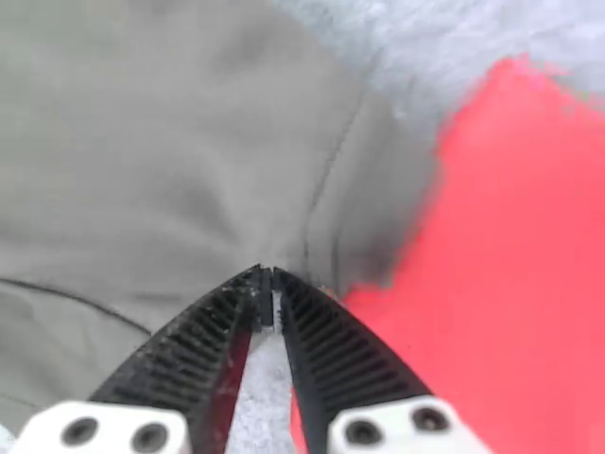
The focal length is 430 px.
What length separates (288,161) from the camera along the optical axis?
0.447 feet

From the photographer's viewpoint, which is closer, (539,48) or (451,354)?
(539,48)

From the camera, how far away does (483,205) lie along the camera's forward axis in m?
0.129

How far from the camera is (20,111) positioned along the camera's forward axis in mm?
132

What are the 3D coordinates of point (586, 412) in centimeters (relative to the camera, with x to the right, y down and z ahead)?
(10.5, 6.9, 15.6)

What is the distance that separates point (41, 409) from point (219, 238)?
0.126m

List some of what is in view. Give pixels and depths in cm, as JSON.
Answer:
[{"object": "olive shirt", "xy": [142, 142], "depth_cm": 13.5}, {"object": "red shirt", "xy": [510, 237], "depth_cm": 13.3}]

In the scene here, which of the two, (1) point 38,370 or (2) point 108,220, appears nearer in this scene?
(2) point 108,220

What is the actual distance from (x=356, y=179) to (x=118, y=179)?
0.256ft

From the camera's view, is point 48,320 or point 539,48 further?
point 48,320

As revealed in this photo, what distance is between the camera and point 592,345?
14.6 cm

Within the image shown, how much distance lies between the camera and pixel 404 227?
5.49 inches

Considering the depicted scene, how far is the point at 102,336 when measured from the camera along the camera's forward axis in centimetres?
17.3

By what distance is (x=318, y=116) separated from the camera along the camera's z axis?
5.09 inches

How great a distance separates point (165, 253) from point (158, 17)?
0.252 feet

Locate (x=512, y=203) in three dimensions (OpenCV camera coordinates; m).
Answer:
(0.064, -0.005, 0.128)

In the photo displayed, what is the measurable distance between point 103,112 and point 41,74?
0.065ft

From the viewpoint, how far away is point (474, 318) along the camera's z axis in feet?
0.482
